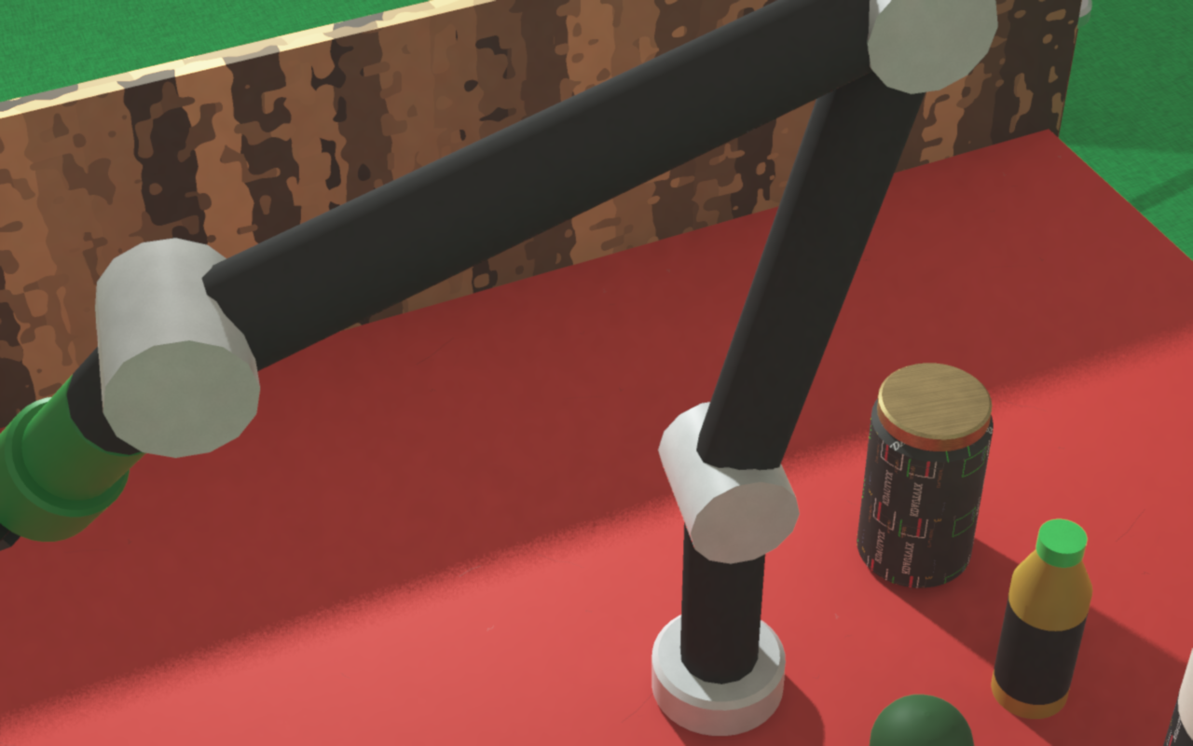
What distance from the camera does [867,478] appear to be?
1359mm

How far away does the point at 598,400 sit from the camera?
1541mm

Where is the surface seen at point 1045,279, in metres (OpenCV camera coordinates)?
(0.383, -0.080, 1.650)

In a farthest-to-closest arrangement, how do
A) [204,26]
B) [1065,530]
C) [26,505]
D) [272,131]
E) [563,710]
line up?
[204,26], [272,131], [563,710], [1065,530], [26,505]

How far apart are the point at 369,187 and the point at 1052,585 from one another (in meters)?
0.624

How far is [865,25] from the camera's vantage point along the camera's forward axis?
95.3 centimetres

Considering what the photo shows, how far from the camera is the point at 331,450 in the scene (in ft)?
4.924

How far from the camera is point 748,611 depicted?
124.2 centimetres

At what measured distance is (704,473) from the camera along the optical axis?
3.802 feet

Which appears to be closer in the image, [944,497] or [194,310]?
[194,310]

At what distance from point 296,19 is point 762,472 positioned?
8.657ft

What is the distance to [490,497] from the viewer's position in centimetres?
146.2

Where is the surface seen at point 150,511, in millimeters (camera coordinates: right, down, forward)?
(-335, 104, 1454)

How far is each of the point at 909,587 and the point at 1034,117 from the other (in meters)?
0.598

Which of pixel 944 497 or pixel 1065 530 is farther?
pixel 944 497

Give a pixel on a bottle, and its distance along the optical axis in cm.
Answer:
[1044,624], 123.9 cm

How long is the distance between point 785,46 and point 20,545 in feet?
2.513

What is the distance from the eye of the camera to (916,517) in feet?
4.381
